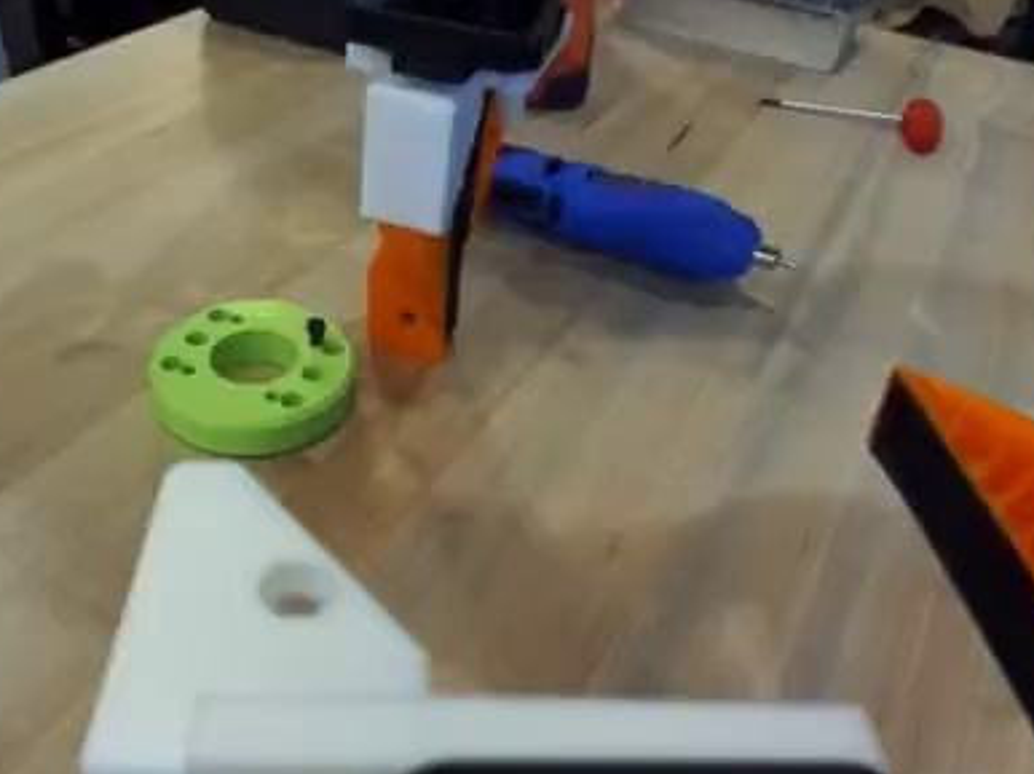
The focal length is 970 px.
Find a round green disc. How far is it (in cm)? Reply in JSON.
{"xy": [250, 373], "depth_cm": 44.2}
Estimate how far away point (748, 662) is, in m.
0.338
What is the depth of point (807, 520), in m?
0.393
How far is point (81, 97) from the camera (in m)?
0.670
